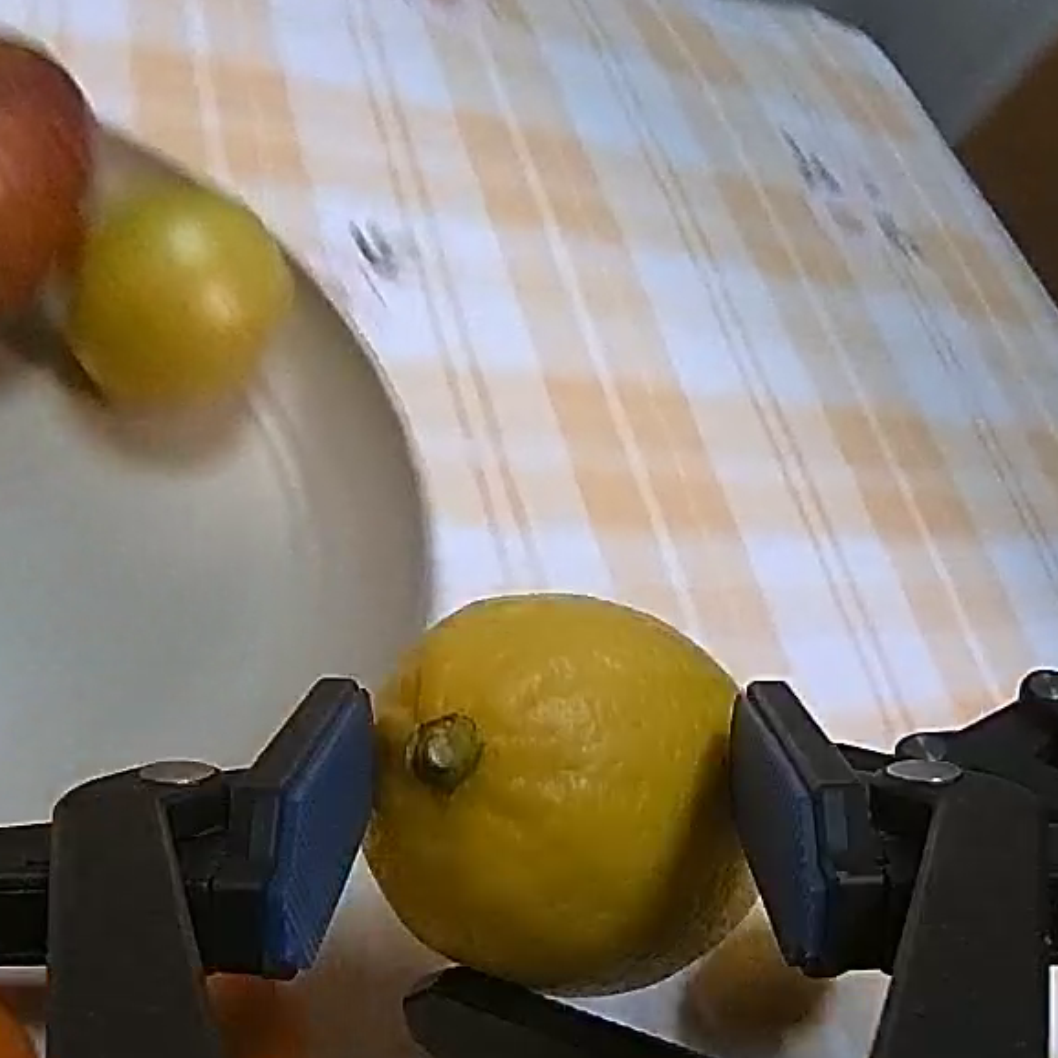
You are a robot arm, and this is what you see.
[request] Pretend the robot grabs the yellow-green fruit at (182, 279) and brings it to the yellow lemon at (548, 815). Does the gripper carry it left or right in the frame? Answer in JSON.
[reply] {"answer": "right"}
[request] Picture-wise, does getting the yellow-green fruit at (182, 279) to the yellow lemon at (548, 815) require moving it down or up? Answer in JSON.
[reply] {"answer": "down"}
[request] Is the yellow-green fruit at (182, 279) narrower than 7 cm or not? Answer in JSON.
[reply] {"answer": true}
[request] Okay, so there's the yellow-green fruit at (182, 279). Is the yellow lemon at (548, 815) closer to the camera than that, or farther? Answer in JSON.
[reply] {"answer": "closer"}
